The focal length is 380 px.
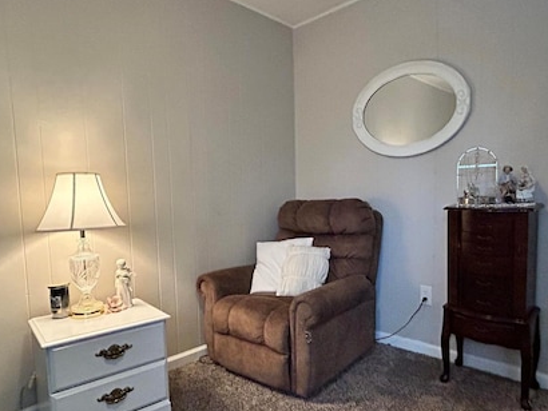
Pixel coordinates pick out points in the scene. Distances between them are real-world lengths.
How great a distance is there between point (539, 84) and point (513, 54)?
0.71 ft

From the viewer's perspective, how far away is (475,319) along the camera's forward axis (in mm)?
1826

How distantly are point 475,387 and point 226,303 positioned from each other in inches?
55.6

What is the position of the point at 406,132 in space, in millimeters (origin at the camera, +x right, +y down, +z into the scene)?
(864, -465, 2439)

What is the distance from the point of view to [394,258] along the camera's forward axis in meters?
2.51

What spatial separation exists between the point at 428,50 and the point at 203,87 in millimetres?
1416

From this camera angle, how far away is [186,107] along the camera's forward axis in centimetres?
244

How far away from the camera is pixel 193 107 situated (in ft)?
8.09

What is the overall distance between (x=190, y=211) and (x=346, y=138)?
4.02 ft

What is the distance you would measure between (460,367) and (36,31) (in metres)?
2.84

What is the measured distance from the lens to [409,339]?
2427 mm

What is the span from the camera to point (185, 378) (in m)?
2.16

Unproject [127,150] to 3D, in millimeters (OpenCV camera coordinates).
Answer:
(-806, -301, 2172)

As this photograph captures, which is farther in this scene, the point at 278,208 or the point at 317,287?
the point at 278,208

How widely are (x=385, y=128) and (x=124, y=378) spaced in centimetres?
208

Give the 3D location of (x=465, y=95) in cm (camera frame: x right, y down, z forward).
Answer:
(109, -62, 214)

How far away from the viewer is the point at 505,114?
2011 millimetres

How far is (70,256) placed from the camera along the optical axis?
6.23ft

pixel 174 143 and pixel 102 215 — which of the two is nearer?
pixel 102 215

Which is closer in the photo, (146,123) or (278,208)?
(146,123)

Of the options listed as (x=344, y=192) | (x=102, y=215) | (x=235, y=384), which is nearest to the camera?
(x=102, y=215)

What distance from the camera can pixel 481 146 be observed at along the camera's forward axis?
2.11 metres

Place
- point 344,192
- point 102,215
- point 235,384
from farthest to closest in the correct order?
point 344,192, point 235,384, point 102,215
